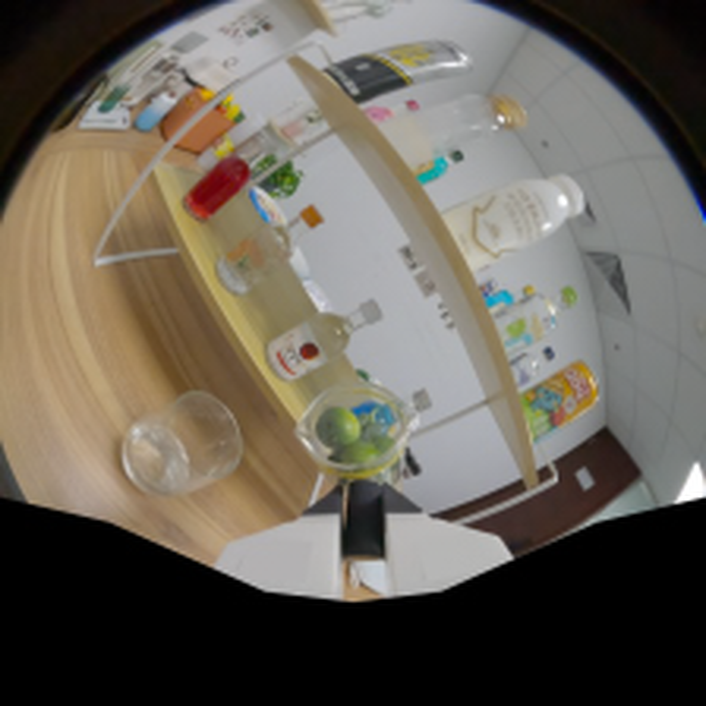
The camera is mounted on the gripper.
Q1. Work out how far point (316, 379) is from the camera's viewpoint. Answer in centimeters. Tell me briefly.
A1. Roughly 28.6 cm.

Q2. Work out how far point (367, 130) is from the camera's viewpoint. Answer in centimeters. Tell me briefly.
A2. Roughly 13.6 cm.

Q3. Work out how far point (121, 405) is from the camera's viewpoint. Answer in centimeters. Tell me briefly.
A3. Roughly 20.4 cm.

